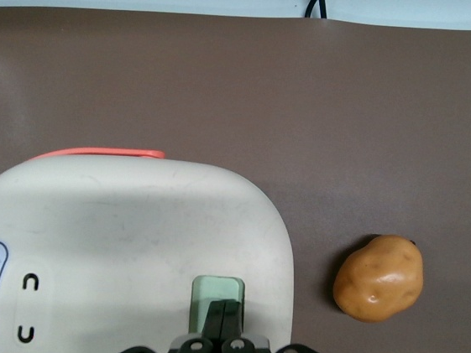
Input: need width of the orange-brown potato
Output: 9.0 cm
Input: From where the camera stands, is the cream lid or the orange-brown potato closer?
Output: The cream lid
